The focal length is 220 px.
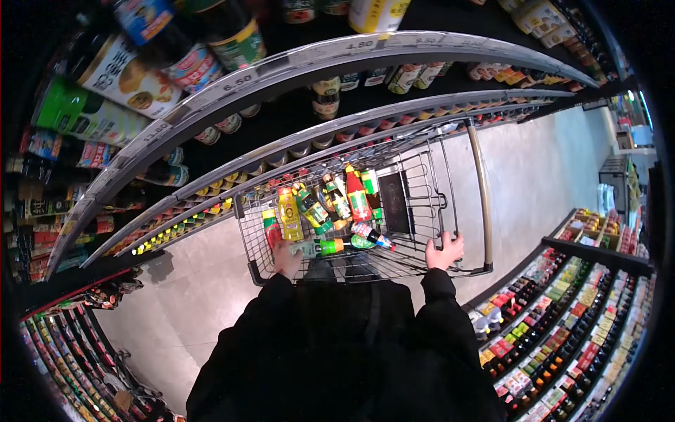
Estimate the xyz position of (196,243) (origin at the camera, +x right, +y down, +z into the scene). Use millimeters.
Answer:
(-1000, 194, 1332)

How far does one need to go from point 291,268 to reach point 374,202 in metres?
0.478

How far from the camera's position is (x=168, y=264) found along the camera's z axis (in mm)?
1337

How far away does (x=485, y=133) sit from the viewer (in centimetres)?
139.0

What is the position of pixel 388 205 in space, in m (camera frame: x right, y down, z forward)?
(0.212, -0.045, 0.825)

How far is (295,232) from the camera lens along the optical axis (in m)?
0.891

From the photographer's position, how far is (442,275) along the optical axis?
0.507 m

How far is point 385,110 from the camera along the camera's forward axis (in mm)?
515

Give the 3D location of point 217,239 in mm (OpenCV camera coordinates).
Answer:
(-808, 154, 1330)

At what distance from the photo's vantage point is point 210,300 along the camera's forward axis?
133.6 centimetres

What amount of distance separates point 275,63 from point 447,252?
0.577 m

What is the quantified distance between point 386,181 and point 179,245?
1.522m

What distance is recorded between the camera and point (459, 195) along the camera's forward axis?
1473mm

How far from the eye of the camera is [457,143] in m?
1.309

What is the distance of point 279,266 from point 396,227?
49.0 cm

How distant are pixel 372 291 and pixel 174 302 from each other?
64.76 inches

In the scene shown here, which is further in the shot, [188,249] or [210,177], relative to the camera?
[188,249]

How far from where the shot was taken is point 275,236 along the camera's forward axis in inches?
33.79

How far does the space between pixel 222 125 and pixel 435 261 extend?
2.147 feet
